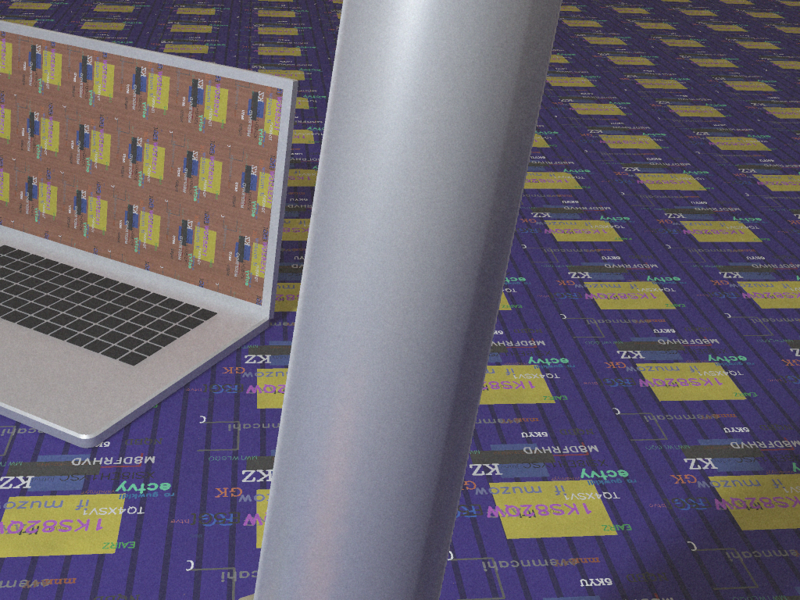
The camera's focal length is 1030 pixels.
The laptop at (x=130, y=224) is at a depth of 0.979 metres.
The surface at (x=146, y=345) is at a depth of 0.869 metres.
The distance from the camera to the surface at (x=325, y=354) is 0.329 metres.
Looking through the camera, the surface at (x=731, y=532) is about 0.710 metres away.
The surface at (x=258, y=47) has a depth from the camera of 1.898 metres.
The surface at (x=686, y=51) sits 2.070 metres from the camera.
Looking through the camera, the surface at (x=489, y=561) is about 0.670 metres away.
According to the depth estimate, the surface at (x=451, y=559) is 0.669 metres from the camera.
